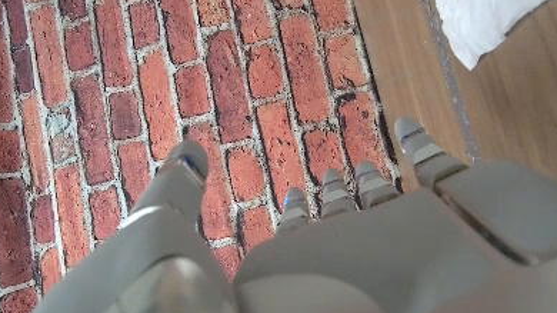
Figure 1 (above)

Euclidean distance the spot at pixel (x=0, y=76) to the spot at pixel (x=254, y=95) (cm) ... 52.4
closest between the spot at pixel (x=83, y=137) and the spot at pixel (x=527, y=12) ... spot at pixel (x=527, y=12)
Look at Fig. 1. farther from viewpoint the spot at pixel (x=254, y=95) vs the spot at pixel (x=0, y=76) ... spot at pixel (x=0, y=76)
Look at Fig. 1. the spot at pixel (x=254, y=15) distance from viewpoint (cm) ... 55.7
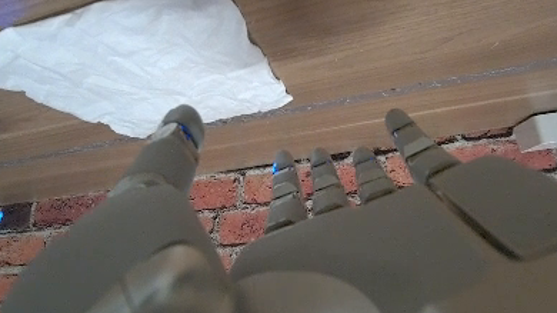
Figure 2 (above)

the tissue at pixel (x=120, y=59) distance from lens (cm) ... 23.5
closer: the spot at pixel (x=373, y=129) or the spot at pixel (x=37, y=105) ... spot at pixel (x=37, y=105)
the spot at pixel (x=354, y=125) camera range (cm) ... 45.0
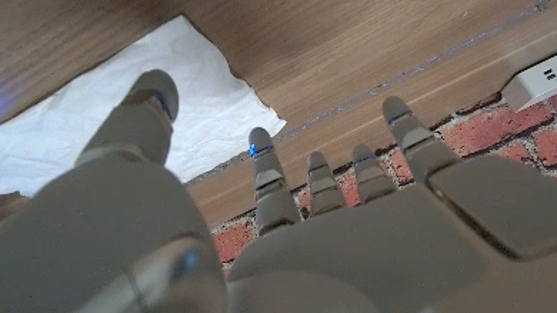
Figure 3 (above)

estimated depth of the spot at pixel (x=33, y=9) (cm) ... 14.0
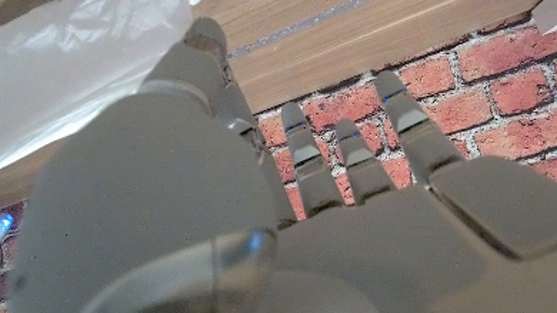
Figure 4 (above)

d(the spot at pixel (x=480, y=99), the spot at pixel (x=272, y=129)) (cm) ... 37.5
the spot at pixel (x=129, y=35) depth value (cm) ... 15.9
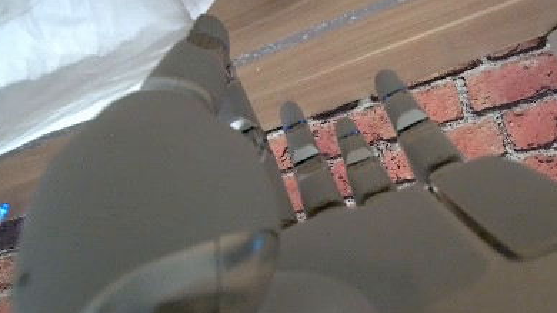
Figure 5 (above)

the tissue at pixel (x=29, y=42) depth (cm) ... 15.6
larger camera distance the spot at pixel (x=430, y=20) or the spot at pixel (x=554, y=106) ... spot at pixel (x=554, y=106)
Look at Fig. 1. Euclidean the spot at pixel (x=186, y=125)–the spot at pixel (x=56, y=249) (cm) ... 33.0
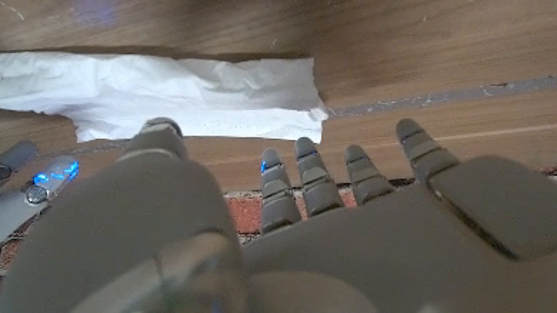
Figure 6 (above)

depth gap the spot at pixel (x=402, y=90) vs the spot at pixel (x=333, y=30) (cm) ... 6.1
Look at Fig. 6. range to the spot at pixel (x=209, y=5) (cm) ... 15.5
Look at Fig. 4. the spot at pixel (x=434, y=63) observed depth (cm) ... 55.0
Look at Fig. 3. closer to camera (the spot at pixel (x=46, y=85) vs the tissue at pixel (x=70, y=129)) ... spot at pixel (x=46, y=85)
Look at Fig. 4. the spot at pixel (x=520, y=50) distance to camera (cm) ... 51.7
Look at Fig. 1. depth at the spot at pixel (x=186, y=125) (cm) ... 57.3
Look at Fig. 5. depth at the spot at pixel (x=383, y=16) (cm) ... 28.7
